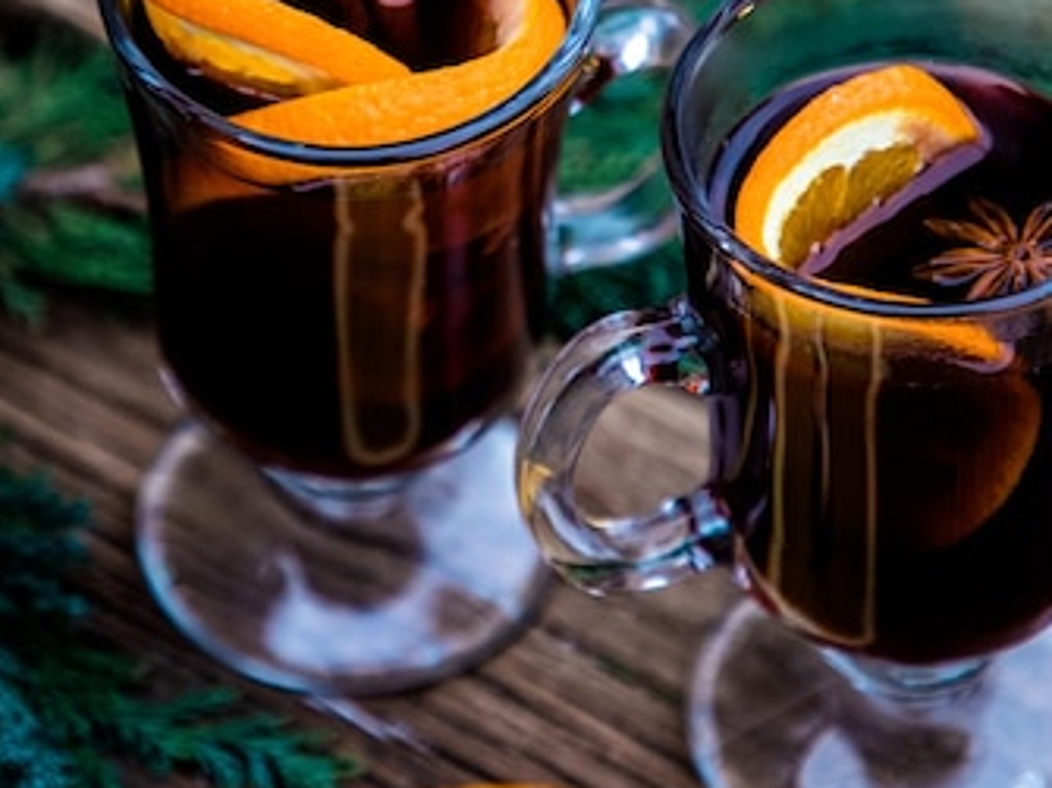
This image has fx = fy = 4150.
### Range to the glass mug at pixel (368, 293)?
The range from the camera to the glass mug at pixel (368, 293) is 0.647m.

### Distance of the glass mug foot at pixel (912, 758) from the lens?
The distance from the camera to the glass mug foot at pixel (912, 758) comes out to 0.687m.

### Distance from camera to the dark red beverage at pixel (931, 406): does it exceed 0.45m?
Yes

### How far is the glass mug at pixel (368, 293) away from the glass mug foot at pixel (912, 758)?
The distance from the glass mug at pixel (368, 293) to the glass mug foot at pixel (912, 758) is 0.125m.

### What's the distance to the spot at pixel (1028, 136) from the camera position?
Relative to the camera, the spot at pixel (1028, 136) sits at a depth of 0.644m.

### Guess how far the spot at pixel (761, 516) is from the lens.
Relative to the camera, the spot at pixel (761, 516) sits at a depth of 0.640m.

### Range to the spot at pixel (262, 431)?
From the lens, the spot at pixel (262, 431) is about 0.678m away.

